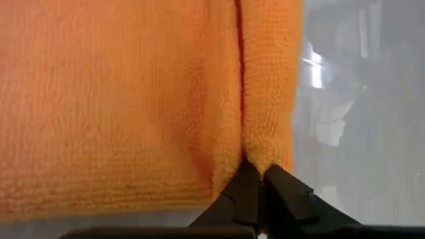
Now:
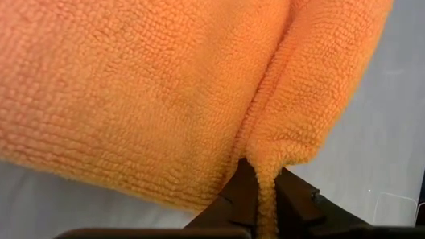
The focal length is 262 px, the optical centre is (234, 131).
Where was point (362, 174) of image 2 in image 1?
[384, 172]
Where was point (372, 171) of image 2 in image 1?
[395, 165]
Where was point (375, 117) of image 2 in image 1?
[378, 108]
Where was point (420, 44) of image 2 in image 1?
[405, 17]
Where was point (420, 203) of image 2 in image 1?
out of view
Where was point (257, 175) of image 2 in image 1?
on the gripper
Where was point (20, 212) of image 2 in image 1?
out of view
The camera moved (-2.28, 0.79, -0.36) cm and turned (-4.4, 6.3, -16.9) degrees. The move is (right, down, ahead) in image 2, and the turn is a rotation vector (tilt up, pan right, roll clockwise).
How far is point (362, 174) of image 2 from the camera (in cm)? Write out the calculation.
Match in image 1: (384, 172)
Lens distortion: small
With the camera's turn undone = (384, 172) rotated by (4.4, -6.3, 16.9) degrees = (332, 185)
Parallax in x = 332 − 362 = -30 px
Pixels from centre = 332 − 234 = 98 px
Depth = (focal length × move right − pixels from centre × move ahead) / parallax = (262 × (-2.28) − 98 × (-0.36)) / (-30) = (-597.36 − (-35.28)) / (-30) = -562.08 / (-30) = 18.7 cm
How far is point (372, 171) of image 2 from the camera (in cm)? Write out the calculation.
Match in image 1: (395, 165)
Lens distortion: small
With the camera's turn undone = (395, 165) rotated by (4.4, -6.3, 16.9) degrees = (344, 182)
Parallax in x = 344 − 372 = -28 px
Pixels from centre = 344 − 234 = 110 px
Depth = (focal length × move right − pixels from centre × move ahead) / parallax = (262 × (-2.28) − 110 × (-0.36)) / (-28) = (-597.36 − (-39.6)) / (-28) = -557.76 / (-28) = 19.9 cm
